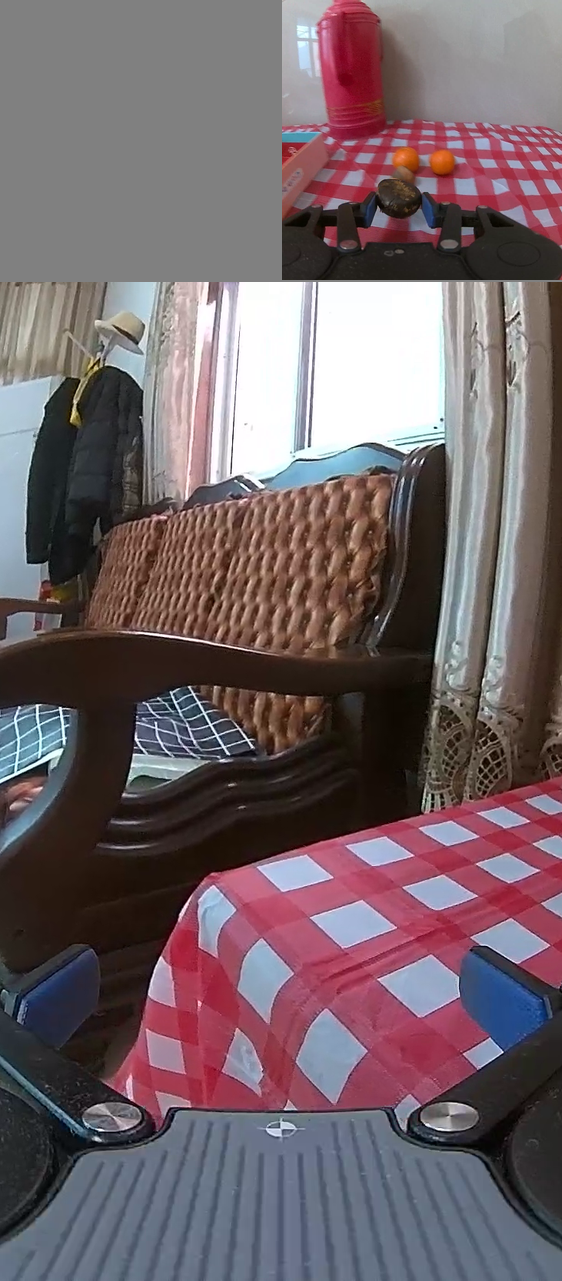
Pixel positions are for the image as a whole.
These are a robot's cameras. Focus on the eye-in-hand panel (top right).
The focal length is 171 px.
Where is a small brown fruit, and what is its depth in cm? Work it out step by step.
Position in the image: (404, 174)
Edge pixels: (394, 171), (415, 177)
Size in the image = √((415 - 394)² + (177 - 171)²) = 22 px
True size ≈ 2.8 cm
Depth = focal length · true size / size in the image = 171 · 2.8 / 22 = 21.8 cm
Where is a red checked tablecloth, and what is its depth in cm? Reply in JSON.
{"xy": [506, 182], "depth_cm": 21.4}
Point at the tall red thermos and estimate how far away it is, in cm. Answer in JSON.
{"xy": [352, 68], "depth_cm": 29.8}
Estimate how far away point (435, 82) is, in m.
0.423
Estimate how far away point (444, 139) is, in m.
0.347
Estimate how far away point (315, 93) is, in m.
0.491
